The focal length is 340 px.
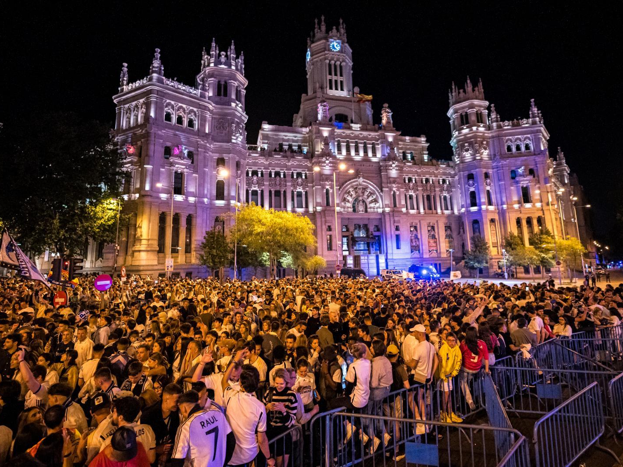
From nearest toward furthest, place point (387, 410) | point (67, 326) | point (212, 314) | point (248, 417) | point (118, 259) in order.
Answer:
point (248, 417) → point (387, 410) → point (67, 326) → point (212, 314) → point (118, 259)

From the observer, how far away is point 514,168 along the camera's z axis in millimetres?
61261

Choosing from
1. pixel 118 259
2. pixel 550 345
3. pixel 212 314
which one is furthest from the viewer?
pixel 118 259

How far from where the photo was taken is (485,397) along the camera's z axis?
276 inches

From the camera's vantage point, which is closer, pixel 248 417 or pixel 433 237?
pixel 248 417

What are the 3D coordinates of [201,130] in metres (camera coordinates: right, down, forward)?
(-16.11, -14.93, 47.97)

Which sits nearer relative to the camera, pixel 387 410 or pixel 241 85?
pixel 387 410

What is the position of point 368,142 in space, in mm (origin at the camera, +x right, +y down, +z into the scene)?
(10428, -16928, 62503)

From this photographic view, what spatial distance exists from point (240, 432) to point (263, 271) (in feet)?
153

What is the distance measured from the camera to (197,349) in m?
6.14

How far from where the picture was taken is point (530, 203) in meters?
59.5

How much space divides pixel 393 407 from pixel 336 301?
788 centimetres

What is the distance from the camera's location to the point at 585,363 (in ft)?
29.9

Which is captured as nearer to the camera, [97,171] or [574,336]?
[574,336]

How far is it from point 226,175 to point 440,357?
43862 mm

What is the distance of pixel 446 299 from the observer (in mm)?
16610

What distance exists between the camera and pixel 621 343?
10.5 m

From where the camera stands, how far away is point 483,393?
8.11 metres

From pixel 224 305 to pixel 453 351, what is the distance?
953cm

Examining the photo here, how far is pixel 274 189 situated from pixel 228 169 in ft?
32.2

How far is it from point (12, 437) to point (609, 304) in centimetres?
1737

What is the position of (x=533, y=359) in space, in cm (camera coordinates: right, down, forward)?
(555, 318, 866)

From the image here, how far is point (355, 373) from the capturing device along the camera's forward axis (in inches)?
233
